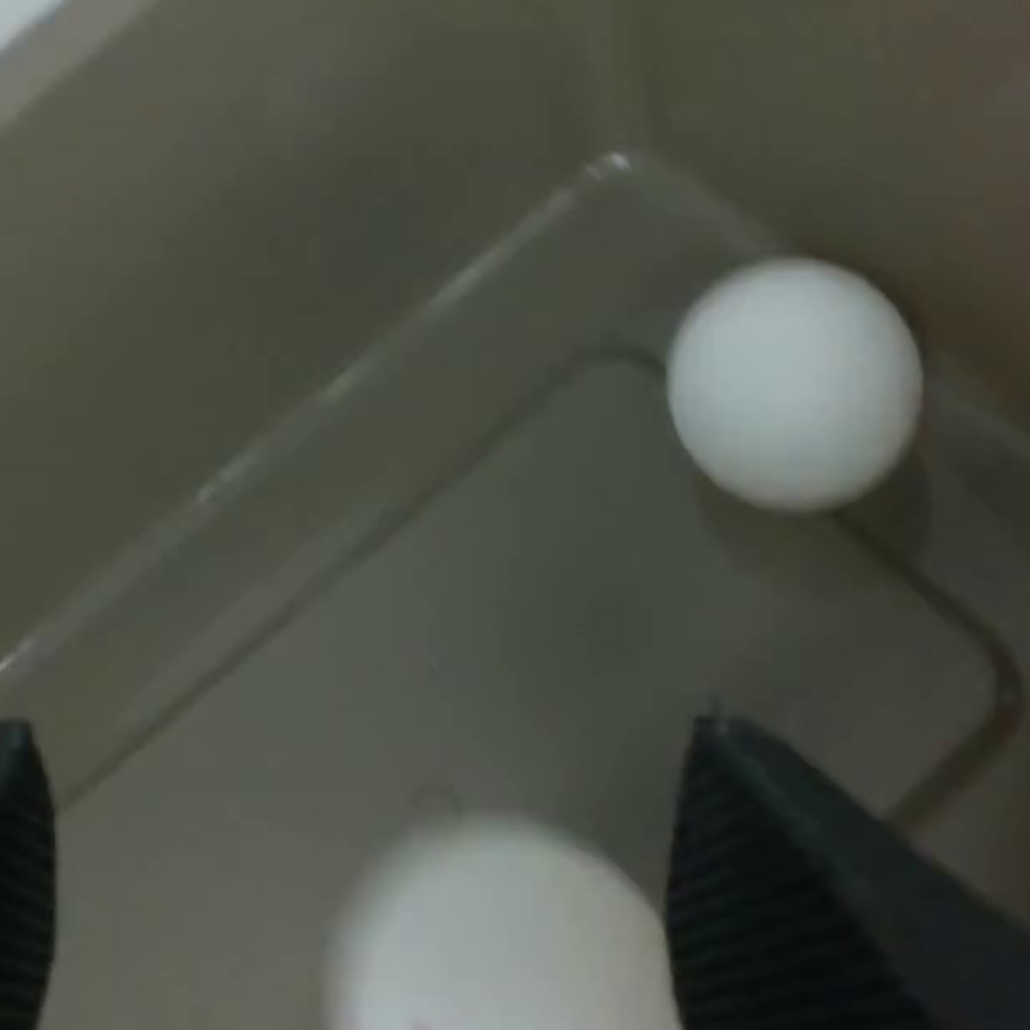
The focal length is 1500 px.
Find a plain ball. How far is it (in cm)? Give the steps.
Location: (796, 379)
Endpoints: (667, 384), (922, 384)
Span in pixels = 922 - 667 = 255 px
Actual span ≈ 4.2 cm
Depth = focal length * actual span / span in pixels = 1500 * 4.2 / 255 = 24.7 cm
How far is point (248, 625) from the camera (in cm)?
29.2
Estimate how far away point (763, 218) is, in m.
0.295
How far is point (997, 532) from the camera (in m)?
0.257
